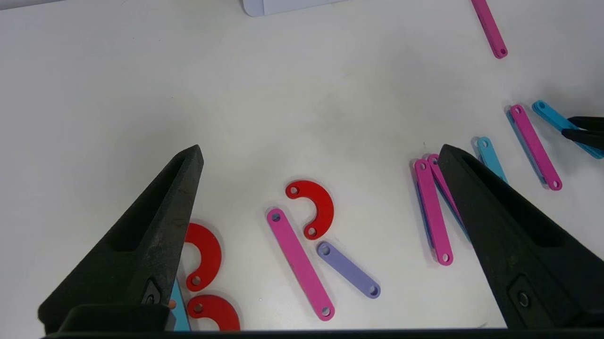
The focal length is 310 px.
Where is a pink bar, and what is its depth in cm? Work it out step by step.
Location: (280, 225)
Opposite edges: (271, 210), (329, 319)
Size in pixels = √((329 - 271)² + (319 - 210)²) = 123 px
Real size ≈ 13.2 cm
Distance from the camera = focal length · real size / size in pixels = 310 · 13.2 / 123 = 33.3 cm
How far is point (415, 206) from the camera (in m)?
0.38
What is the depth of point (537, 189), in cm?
41.5
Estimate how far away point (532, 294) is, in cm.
7.7
